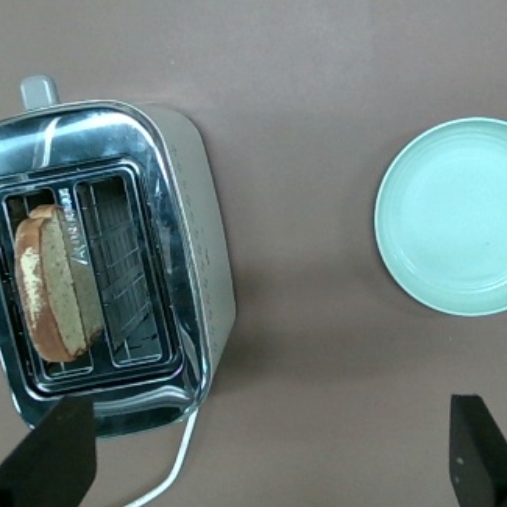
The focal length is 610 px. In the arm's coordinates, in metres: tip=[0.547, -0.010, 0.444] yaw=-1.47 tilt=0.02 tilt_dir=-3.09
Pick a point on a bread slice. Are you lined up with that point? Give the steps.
Bread slice: pixel (63, 328)
Going straight down, the gripper lands at: (303, 191)
Gap right in the image ≈ -0.157 m
Gap up in the image ≈ -0.059 m
Image right, in the arm's axes = (cos(yaw), sin(yaw)) = (cos(-1.47), sin(-1.47)) = (0.101, -0.995)
Image up, in the arm's axes = (-sin(yaw), cos(yaw)) = (0.995, 0.101)
Move = gap right × image right + gap up × image up = -0.157 × (0.101, -0.995) + (-0.059) × (0.995, 0.101) = (-0.075, 0.150) m
Target = tip + move = (0.547, -0.010) + (-0.075, 0.150) = (0.472, 0.140) m
Length of the move = √((-0.075)² + 0.150²) = 0.168 m
Lined up (within 0.02 m)? 0.168 ≥ 0.02, so no
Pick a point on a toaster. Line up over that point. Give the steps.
Toaster: pixel (125, 172)
Going straight down, the gripper lands at: (303, 191)
Gap right in the image ≈ -0.123 m
Gap up in the image ≈ 0.041 m
Image right, in the arm's axes = (cos(yaw), sin(yaw)) = (cos(-1.47), sin(-1.47)) = (0.101, -0.995)
Image up, in the arm's axes = (-sin(yaw), cos(yaw)) = (0.995, 0.101)
Move = gap right × image right + gap up × image up = -0.123 × (0.101, -0.995) + 0.041 × (0.995, 0.101) = (0.028, 0.127) m
Target = tip + move = (0.547, -0.010) + (0.028, 0.127) = (0.575, 0.117) m
Length of the move = √(0.028² + 0.127²) = 0.130 m
Lined up to begin with (within 0.02 m)? 0.130 ≥ 0.02, so no
